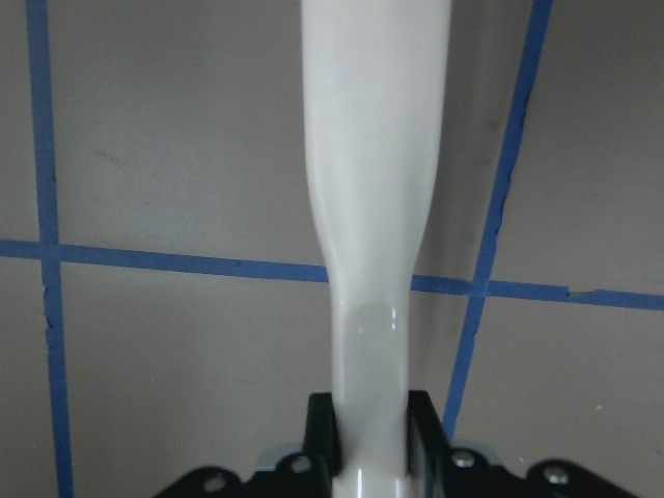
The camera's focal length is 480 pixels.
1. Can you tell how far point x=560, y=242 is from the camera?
Point x=560, y=242 sits about 27.5 cm away.
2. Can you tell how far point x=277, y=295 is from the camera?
Point x=277, y=295 sits about 27.4 cm away.
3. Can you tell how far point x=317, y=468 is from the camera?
Point x=317, y=468 sits about 11.0 cm away.
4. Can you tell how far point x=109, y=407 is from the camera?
Point x=109, y=407 sits about 28.9 cm away.
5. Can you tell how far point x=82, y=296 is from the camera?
Point x=82, y=296 sits about 26.7 cm away.
